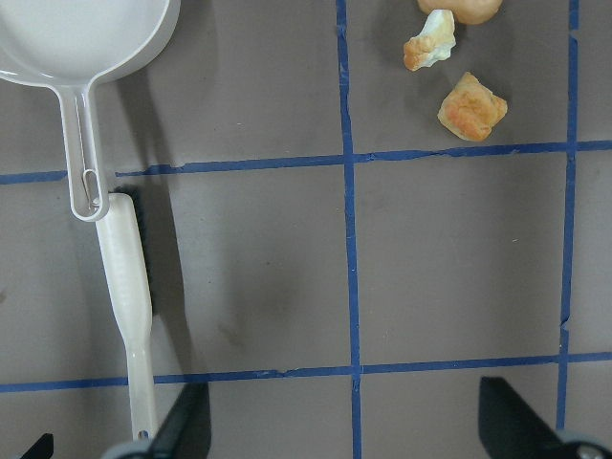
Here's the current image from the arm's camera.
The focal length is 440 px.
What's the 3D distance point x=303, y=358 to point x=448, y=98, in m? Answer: roughly 0.319 m
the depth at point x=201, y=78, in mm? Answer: I'd say 462 mm.
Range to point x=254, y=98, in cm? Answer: Approximately 46.4 cm.
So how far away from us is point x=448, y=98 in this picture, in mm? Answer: About 443 mm.
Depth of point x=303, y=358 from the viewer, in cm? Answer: Depth: 50.7 cm.
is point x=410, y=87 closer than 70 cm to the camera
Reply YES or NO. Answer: YES
